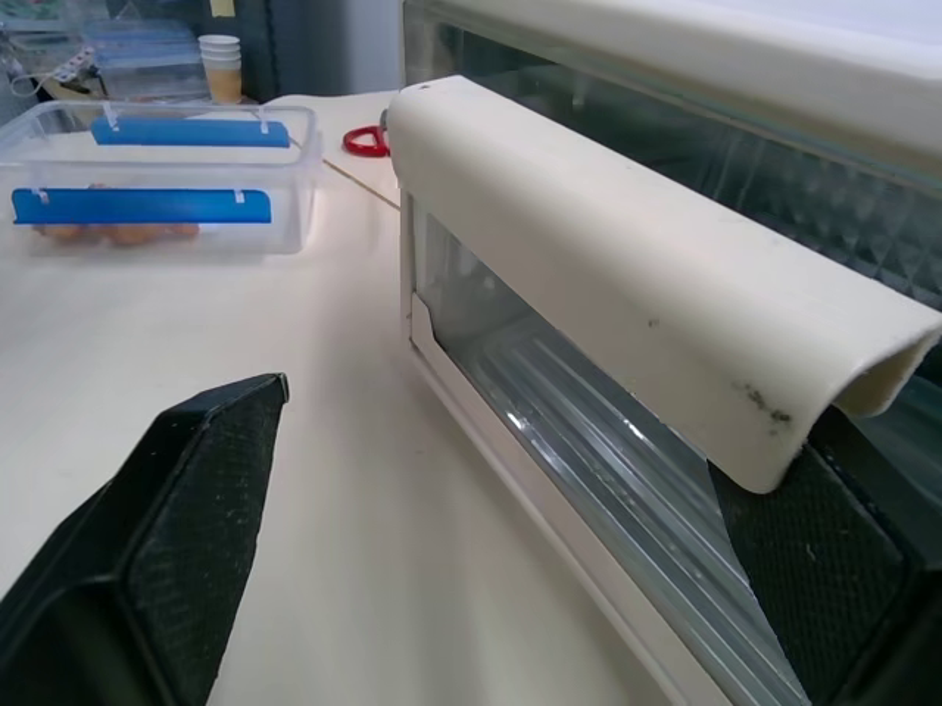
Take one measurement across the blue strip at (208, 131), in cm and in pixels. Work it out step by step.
Actual span: about 14.2 cm
Edges: (91, 130), (287, 133)
Apparent span = sqrt((287 - 91)^2 + (133 - 130)^2) = 196 px
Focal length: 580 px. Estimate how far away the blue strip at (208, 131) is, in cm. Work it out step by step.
Depth = focal length * actual span / apparent span = 580 * 14.2 / 196 = 42.0 cm
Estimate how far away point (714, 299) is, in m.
0.076
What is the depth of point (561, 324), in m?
0.110
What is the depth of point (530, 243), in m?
0.110
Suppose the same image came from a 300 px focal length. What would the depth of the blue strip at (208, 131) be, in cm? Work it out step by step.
Depth = focal length * actual span / apparent span = 300 * 14.2 / 196 = 21.7 cm
